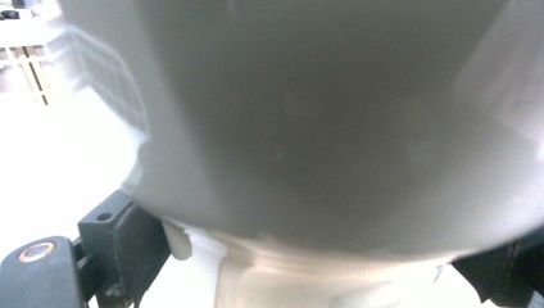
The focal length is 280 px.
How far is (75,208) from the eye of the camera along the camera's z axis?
412mm

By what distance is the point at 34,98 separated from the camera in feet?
3.976

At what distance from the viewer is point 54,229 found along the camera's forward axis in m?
0.373

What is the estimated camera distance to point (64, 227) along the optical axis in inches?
14.82

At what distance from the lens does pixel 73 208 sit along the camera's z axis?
16.21 inches

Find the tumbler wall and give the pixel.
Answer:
(321, 128)
